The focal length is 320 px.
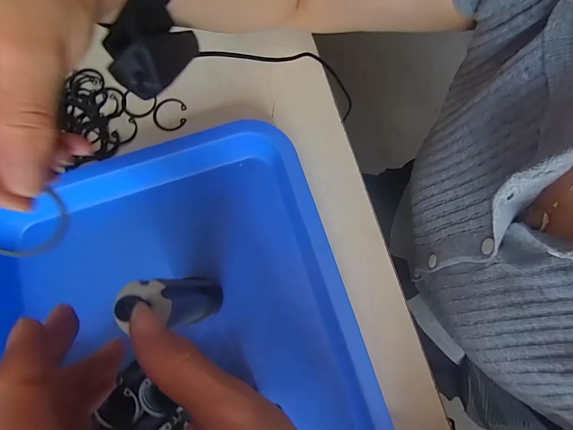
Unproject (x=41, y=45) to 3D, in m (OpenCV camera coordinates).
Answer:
(-0.096, -0.067, 0.125)

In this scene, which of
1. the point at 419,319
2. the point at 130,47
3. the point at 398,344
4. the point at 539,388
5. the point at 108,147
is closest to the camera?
the point at 130,47

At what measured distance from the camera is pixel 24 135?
0.404 feet

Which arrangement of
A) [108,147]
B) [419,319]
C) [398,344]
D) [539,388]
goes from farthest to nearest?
[419,319]
[108,147]
[398,344]
[539,388]

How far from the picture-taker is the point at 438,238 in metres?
0.271

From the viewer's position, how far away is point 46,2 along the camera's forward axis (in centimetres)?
12.5

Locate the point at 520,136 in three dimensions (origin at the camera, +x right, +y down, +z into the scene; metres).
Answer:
(0.145, -0.048, 0.196)

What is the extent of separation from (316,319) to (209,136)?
19.6cm

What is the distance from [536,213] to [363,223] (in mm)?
143

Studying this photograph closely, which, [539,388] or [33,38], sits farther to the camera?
[539,388]

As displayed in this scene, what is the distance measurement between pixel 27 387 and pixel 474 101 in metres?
0.272

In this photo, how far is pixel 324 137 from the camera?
0.325 m

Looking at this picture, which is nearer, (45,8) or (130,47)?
(45,8)

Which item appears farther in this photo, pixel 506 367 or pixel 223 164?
pixel 223 164

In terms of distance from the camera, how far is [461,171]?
0.241 meters

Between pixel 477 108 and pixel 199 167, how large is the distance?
23.7 centimetres

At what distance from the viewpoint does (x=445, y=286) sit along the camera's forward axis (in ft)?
0.873

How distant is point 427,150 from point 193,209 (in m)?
0.226

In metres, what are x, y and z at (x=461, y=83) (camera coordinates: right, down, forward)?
(0.138, -0.103, 0.251)

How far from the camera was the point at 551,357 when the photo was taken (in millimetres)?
188

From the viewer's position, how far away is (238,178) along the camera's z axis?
0.320 m

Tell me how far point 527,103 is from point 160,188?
299 millimetres

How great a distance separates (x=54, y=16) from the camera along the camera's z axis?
0.128 meters
